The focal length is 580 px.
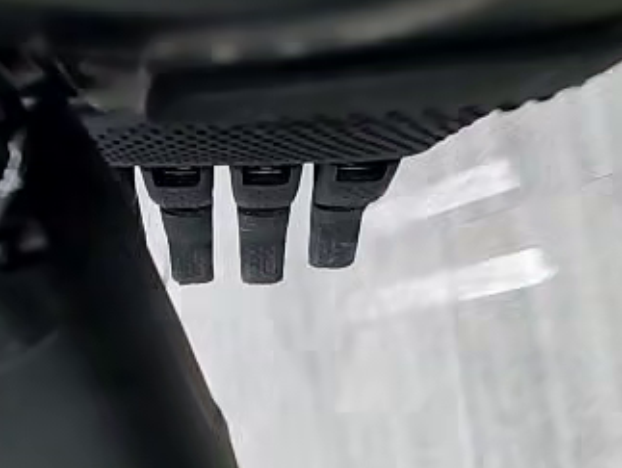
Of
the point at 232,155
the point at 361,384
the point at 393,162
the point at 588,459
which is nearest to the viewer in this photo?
the point at 232,155

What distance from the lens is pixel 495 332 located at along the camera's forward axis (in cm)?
71.6

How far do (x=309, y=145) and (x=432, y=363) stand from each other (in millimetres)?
718

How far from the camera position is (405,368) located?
0.793 meters

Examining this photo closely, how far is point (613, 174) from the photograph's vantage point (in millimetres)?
662

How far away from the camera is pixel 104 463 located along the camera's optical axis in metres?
0.055

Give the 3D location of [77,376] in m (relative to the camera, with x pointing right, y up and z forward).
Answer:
(-0.023, -0.014, 0.053)

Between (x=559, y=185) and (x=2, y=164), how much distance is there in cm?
71.0

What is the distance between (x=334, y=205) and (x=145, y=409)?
0.319 ft

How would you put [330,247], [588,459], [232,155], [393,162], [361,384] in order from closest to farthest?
[232,155]
[393,162]
[330,247]
[588,459]
[361,384]

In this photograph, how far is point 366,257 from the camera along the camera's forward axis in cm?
86.9

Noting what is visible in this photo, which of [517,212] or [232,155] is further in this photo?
[517,212]

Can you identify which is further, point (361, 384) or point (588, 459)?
point (361, 384)

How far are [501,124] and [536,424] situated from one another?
0.351 metres

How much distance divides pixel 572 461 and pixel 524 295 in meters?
0.185

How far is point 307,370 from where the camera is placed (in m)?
0.915

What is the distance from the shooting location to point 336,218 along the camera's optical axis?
0.156 m

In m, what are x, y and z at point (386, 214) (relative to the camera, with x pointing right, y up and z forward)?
(0.101, 0.024, 0.855)

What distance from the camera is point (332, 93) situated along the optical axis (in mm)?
65

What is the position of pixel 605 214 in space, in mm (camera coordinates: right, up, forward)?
(297, 15, 660)

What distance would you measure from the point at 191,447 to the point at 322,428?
857 millimetres

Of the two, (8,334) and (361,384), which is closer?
(8,334)

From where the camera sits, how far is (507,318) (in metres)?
0.710
